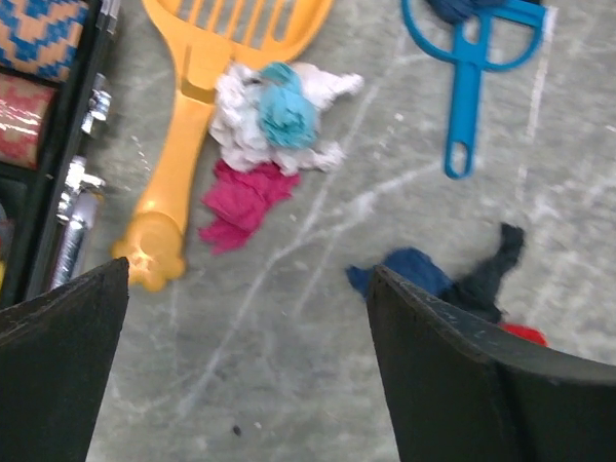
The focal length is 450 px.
Determine the left-right offset of the yellow slotted scoop from the fingertips. In inches, please. Number only. Use signs: + is right. Answer: -1
Is the gripper going to be short of the yellow slotted scoop even after moving 7 inches in the direction it points? Answer: no
